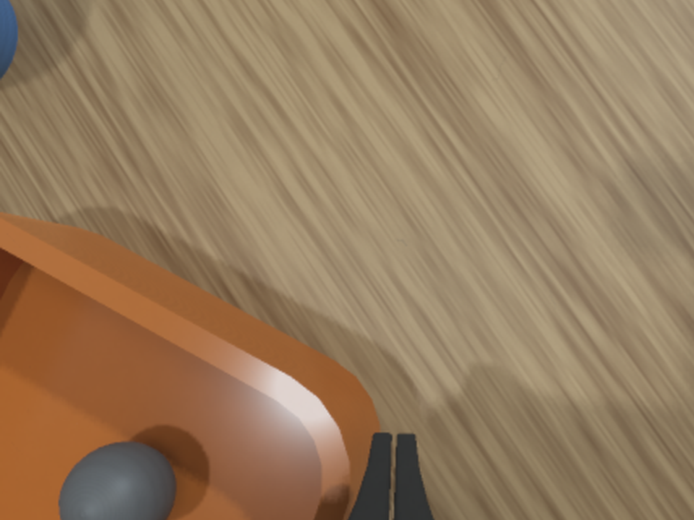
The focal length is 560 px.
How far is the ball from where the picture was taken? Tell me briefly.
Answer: The ball is at a depth of 0.175 m.
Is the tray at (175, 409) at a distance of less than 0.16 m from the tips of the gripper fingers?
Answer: yes
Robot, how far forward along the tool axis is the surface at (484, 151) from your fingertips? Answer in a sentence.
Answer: Along where the gripper points, the separation between its tips and the surface at (484, 151) is 0.101 m.
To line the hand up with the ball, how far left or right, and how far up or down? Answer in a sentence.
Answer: Before approaching the ball, the arm must first move 0.088 m to the left and 0.041 m down.
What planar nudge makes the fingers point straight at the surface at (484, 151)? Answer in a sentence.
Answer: Aiming the tool tip at the surface at (484, 151) without moving forward requires 0.031 m to the right and 0.045 m up.
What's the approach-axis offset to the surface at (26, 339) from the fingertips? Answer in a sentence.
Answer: Along where the gripper points, the separation between its tips and the surface at (26, 339) is 0.079 m.
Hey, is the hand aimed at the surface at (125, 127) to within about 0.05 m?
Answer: no
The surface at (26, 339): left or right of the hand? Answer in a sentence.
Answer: Horizontally, the surface at (26, 339) is offset from the gripper to the left.
